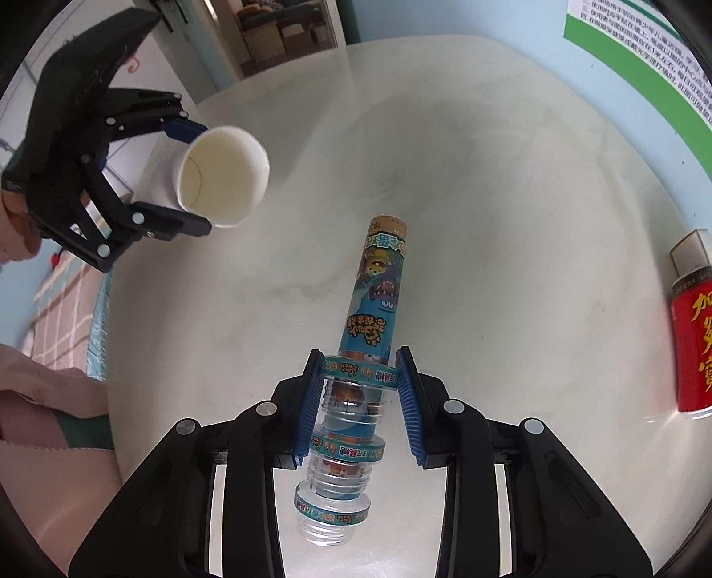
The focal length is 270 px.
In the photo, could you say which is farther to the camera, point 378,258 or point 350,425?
point 378,258

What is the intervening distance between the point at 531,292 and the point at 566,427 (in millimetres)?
88

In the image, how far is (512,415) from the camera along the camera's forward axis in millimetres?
121

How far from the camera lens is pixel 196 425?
65mm

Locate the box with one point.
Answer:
(689, 250)

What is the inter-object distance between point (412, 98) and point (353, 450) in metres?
0.297

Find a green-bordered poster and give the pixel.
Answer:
(641, 53)

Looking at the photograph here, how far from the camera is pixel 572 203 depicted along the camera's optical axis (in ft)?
0.523

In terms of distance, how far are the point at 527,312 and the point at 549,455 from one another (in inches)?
4.17

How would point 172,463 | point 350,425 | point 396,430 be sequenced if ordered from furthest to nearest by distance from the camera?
point 396,430 → point 350,425 → point 172,463

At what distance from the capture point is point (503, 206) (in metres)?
0.166

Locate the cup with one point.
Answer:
[220, 176]

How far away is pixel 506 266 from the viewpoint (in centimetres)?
15.2

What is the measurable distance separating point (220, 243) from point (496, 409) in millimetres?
220

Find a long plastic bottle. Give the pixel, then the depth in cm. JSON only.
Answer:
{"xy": [371, 320], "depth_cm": 11.9}

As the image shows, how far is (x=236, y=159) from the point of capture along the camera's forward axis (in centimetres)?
14.8

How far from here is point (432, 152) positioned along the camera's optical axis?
7.54 inches

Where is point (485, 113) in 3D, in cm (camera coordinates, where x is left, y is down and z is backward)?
(-12.5, -17.9, -20.5)

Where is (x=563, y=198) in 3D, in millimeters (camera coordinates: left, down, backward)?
(-163, -77, -162)

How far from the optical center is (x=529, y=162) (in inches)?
6.97

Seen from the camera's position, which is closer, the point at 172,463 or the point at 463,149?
the point at 172,463
